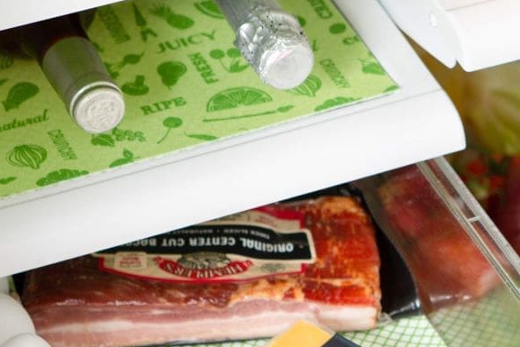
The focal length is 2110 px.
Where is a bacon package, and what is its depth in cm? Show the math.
Location: (215, 281)
Edges: (28, 311), (376, 255)
Span in pixels = √((376 - 28)² + (311 - 255)²) = 352 px
Actual span ≈ 22.3 cm
Depth = focal length × actual span / span in pixels = 2110 × 22.3 / 352 = 133.7 cm
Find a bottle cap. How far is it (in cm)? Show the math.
Location: (84, 85)
Edges: (57, 41), (112, 129)
Span in pixels = √((112 - 57)² + (129 - 41)²) = 104 px
Actual span ≈ 5.9 cm
Depth = focal length × actual span / span in pixels = 2110 × 5.9 / 104 = 119.7 cm
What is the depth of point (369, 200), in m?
1.430
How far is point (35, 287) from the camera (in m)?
1.325
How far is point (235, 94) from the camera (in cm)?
128.3
